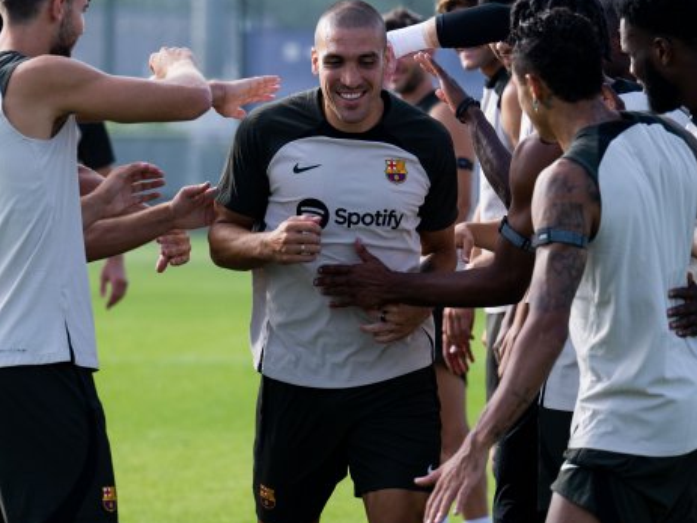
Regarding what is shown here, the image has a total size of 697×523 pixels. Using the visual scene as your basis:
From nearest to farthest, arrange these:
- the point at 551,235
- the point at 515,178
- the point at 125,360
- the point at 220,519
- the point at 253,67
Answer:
the point at 551,235
the point at 515,178
the point at 220,519
the point at 125,360
the point at 253,67

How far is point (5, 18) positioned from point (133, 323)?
1242 inches

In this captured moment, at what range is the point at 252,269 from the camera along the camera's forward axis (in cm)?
1368

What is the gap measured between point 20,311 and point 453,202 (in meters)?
3.02

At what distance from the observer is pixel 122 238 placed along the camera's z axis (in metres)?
13.4

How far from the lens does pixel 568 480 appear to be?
10311 millimetres

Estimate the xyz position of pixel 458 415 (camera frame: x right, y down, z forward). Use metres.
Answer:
(0.61, 0.86, 18.54)

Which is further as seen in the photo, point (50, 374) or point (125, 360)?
point (125, 360)

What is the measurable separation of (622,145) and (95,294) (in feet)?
128

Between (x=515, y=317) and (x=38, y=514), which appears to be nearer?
(x=38, y=514)

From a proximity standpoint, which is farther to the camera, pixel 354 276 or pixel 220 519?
pixel 220 519

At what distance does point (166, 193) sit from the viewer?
3072 inches

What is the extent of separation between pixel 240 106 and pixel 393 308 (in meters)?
1.03

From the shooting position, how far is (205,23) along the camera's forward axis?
7994 cm

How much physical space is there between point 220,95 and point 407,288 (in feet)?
3.47

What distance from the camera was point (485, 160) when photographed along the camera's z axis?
44.4ft

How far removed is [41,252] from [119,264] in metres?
10.1

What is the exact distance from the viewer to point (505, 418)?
981 centimetres

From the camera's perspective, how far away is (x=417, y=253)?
13724mm

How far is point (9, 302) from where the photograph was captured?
36.9 feet

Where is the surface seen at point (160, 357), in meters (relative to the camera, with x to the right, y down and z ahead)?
(-2.07, 1.06, 36.53)

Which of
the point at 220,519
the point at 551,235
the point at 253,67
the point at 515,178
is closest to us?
the point at 551,235

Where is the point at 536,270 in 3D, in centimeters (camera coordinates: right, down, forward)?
(56, 3, 998)
